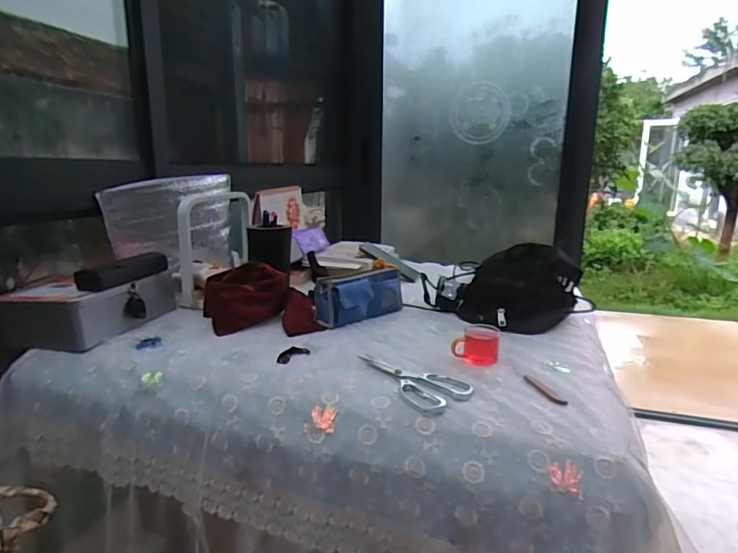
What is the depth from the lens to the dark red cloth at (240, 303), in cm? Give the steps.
Edges: (203, 312), (288, 280)
Physical size across the line of sight ≈ 17.2 cm
Apparent size = √((288 − 203)² + (312 − 280)²) = 91 px
Focal length ≈ 480 px
Depth = focal length × physical size / apparent size = 480 × 17.2 / 91 = 90.7 cm
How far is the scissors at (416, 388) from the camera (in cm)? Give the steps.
Edges: (358, 357), (473, 388)
Physical size across the line of sight ≈ 17.1 cm
Apparent size = √((473 − 358)² + (388 − 357)²) = 119 px
Depth = focal length × physical size / apparent size = 480 × 17.1 / 119 = 69.0 cm
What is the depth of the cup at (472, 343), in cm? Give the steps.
Edges: (450, 346), (499, 346)
Physical size across the line of sight ≈ 7.7 cm
Apparent size = 499 − 450 = 49 px
Depth = focal length × physical size / apparent size = 480 × 7.7 / 49 = 75.4 cm
